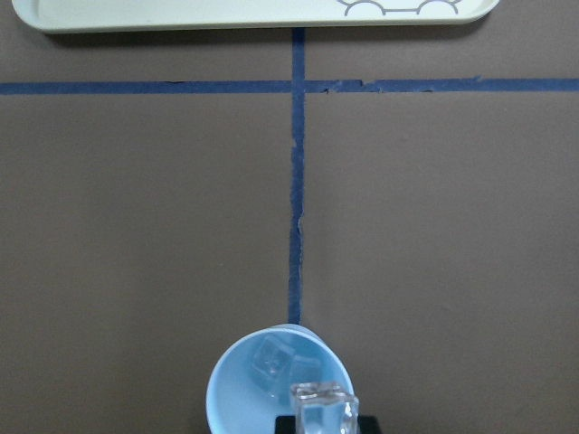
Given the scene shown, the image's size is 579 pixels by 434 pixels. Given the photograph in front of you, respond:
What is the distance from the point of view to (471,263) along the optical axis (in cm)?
30.1

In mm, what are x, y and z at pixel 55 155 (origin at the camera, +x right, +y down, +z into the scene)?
(-183, -47, 326)

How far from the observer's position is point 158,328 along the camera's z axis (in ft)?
1.012

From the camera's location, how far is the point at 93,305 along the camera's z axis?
31.3 cm

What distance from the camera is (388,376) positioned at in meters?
0.296

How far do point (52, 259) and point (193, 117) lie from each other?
0.152 metres

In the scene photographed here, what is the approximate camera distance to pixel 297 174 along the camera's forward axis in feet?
1.030

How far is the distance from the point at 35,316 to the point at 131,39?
227 mm

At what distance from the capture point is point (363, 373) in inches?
11.70

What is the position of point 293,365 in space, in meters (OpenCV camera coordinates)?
(0.002, 0.105, 0.291)

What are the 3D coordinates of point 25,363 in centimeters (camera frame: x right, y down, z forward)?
(-19.8, 11.0, 31.1)

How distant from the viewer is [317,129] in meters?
0.316

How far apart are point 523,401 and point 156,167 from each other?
1.028ft

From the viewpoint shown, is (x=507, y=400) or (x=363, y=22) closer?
(x=507, y=400)

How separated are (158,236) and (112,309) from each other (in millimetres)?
64

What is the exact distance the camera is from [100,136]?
0.325 metres

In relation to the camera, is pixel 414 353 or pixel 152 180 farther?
pixel 152 180

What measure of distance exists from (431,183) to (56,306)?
0.294 metres

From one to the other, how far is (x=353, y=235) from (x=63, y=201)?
222mm

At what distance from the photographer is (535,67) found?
0.312m

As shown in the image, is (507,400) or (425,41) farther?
(425,41)
